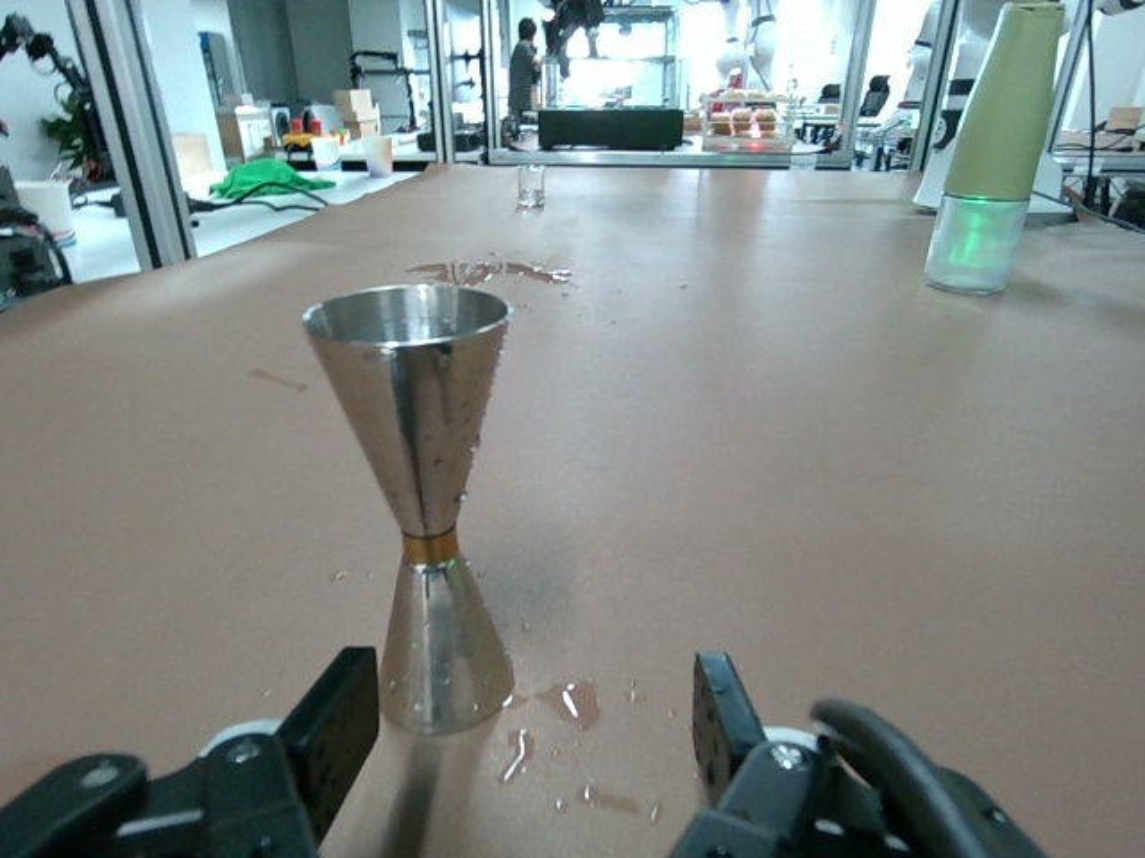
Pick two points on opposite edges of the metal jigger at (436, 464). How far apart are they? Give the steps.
Physical size ≈ 12.4 cm
Opposite edges: (401, 287), (487, 715)
Size in pixels = √((487 − 401)² + (715 − 287)²) = 437 px
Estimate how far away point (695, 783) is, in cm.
18.3
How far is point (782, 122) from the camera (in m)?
2.424
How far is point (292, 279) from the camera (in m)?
0.672
